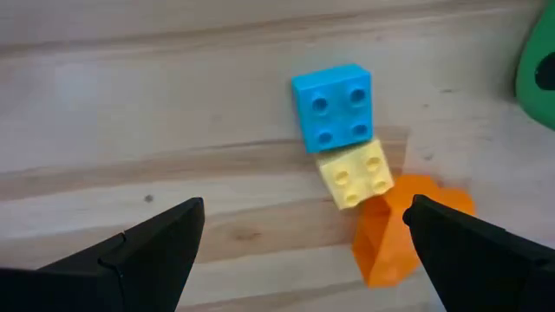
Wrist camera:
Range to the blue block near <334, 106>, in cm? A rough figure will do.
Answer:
12
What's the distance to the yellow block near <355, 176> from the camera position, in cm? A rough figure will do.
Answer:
14
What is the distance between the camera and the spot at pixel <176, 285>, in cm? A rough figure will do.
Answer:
8
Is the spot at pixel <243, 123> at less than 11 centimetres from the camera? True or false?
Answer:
False
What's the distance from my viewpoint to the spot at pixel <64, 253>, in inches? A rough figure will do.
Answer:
7
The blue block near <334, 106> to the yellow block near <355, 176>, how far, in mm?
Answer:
40
